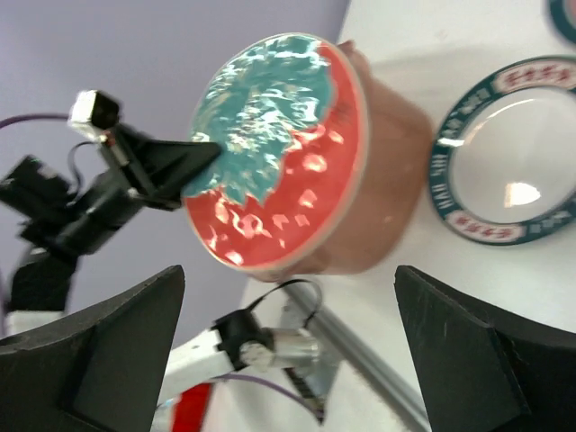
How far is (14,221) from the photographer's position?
0.613m

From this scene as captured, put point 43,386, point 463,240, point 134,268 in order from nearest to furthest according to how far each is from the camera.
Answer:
1. point 43,386
2. point 463,240
3. point 134,268

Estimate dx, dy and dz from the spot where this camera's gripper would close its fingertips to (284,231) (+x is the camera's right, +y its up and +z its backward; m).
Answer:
(-0.005, 0.012, -0.156)

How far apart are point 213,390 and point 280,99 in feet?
2.887

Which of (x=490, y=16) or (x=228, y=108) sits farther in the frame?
(x=490, y=16)

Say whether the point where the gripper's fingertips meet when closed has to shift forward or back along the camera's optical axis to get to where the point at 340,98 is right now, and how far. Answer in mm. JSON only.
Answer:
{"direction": "forward", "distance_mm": 140}

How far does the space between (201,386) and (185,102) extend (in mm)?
720

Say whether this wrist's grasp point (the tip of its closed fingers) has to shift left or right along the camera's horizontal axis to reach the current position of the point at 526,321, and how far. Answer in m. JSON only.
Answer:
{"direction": "right", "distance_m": 0.059}

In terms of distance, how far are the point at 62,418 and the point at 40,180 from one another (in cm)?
36.0

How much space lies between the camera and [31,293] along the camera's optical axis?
0.362 meters

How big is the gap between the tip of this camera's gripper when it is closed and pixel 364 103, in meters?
0.187

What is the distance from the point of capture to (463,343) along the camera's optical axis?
0.296ft

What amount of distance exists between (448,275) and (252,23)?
0.610m

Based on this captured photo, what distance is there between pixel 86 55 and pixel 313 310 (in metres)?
0.597

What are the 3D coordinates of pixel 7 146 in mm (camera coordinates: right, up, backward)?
(-480, 122, -590)

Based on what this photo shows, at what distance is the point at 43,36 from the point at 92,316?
68.4cm

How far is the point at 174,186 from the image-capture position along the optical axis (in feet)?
1.187

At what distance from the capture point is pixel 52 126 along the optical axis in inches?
24.07

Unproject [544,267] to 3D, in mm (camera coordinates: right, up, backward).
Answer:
(240, -47, -334)

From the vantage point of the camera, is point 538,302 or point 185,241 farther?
point 185,241

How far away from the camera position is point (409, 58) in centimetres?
55.2

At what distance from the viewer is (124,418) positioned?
96 mm

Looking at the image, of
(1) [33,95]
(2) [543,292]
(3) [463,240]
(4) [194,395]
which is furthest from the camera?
(4) [194,395]

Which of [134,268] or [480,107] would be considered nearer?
[480,107]

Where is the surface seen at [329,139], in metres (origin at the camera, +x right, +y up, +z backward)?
(0.031, 0.065, -0.291)

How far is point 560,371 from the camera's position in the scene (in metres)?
0.058

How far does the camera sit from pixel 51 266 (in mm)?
366
